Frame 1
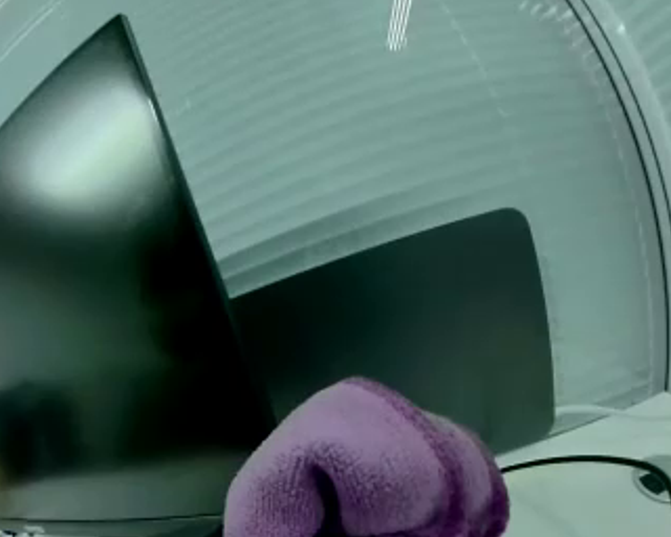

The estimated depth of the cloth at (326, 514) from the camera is 7 centimeters.
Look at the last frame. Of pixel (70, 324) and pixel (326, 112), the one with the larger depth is pixel (326, 112).
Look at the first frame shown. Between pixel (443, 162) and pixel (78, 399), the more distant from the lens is pixel (443, 162).
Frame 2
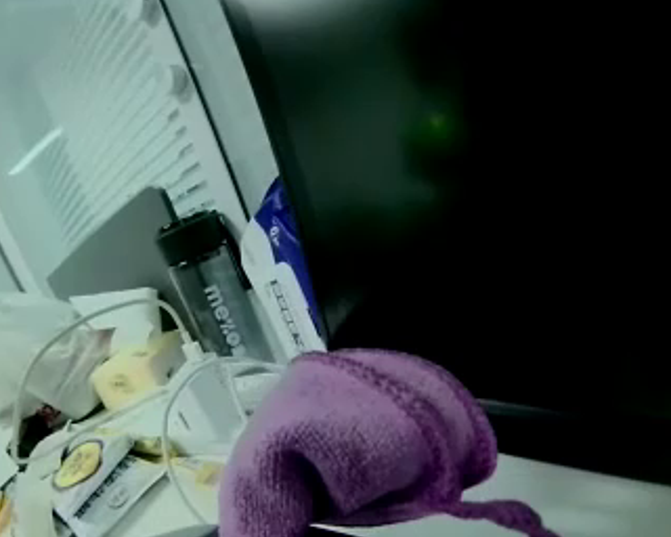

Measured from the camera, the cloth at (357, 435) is 7 centimeters away.
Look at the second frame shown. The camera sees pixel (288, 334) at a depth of 27 centimeters.
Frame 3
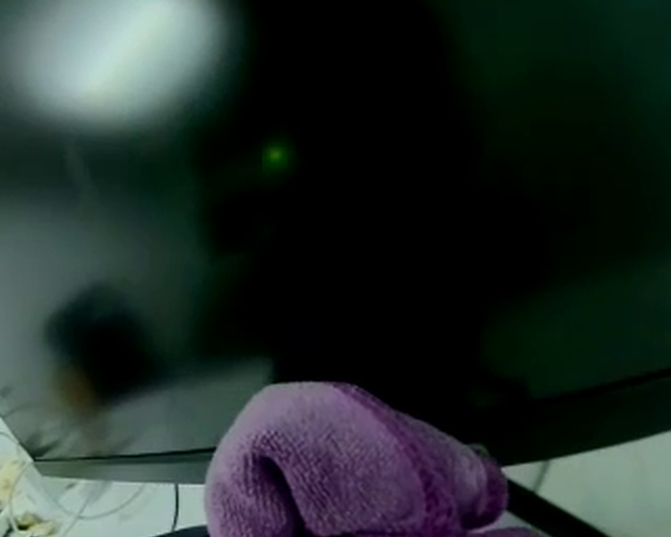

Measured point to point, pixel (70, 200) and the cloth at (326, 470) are 12 centimeters apart.
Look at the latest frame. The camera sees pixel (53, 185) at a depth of 9 centimeters.
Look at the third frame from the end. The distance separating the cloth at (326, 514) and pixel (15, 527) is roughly 42 centimeters.
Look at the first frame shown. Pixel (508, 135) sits 33 centimeters from the camera.
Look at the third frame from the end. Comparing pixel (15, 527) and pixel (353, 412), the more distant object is pixel (15, 527).
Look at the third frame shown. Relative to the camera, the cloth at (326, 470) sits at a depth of 7 centimeters.
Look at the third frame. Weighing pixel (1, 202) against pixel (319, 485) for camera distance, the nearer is pixel (319, 485).
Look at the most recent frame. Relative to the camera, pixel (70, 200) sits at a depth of 9 centimeters.
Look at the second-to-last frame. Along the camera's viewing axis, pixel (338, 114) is 8 centimeters out.
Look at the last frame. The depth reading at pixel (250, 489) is 6 centimeters.
